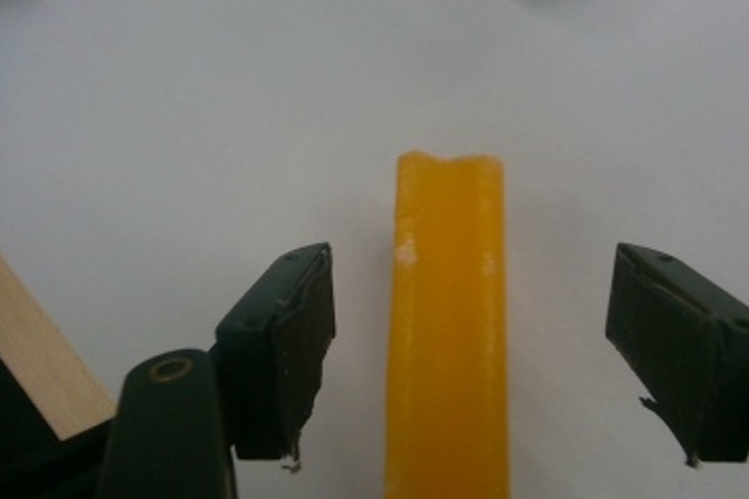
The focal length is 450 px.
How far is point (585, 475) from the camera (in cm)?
16.2
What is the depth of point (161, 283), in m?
0.179
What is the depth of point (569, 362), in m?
0.172
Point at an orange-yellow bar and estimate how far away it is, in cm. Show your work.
Pixel: (446, 406)
Opposite edges: (392, 325), (504, 325)
Span in the image = 504 - 392 = 112 px
Real span ≈ 2.9 cm
Depth = focal length * real span / span in the image = 450 * 2.9 / 112 = 11.7 cm
